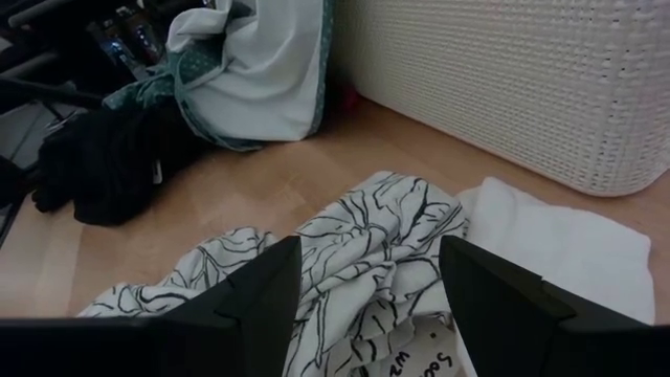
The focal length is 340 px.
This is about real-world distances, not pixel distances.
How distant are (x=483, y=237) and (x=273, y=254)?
13.0 cm

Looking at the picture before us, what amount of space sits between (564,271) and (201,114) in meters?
0.361

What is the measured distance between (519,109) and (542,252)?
85 millimetres

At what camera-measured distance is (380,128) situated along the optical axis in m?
0.320

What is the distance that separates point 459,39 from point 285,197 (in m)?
0.178

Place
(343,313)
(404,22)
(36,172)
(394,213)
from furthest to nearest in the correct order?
1. (36,172)
2. (404,22)
3. (394,213)
4. (343,313)

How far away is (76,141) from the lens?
0.381m

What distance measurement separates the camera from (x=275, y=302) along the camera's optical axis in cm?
7.7

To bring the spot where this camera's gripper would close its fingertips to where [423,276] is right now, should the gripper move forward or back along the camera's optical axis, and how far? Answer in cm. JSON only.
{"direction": "forward", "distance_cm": 4.4}

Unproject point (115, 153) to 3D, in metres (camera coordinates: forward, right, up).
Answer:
(0.353, -0.233, 0.038)

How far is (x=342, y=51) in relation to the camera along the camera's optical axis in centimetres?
34.2

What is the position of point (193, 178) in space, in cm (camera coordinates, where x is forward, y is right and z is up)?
(38.1, -16.4, 1.3)

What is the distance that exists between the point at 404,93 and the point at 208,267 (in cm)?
20.8

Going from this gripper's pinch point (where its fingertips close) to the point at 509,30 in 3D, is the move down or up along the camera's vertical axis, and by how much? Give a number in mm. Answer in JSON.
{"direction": "up", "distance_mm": 99}

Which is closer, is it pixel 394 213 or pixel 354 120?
pixel 394 213

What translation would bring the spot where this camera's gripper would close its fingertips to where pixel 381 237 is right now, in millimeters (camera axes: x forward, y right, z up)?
(57, 10, -4)

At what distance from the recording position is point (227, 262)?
22.2cm

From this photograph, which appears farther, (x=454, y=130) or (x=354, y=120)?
(x=354, y=120)

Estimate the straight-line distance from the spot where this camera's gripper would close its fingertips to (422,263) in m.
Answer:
0.058

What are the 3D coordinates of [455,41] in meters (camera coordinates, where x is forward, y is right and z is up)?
(0.206, 0.071, 0.090)

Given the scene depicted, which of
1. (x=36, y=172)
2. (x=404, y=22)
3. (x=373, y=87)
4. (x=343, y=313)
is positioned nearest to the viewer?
(x=343, y=313)

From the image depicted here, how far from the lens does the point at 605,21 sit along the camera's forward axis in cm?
13.1

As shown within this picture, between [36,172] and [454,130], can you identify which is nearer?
[454,130]

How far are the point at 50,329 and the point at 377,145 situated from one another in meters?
0.280

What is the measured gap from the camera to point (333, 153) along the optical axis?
0.317m

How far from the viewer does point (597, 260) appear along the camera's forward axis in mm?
159

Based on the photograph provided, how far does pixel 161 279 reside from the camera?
27.5 cm
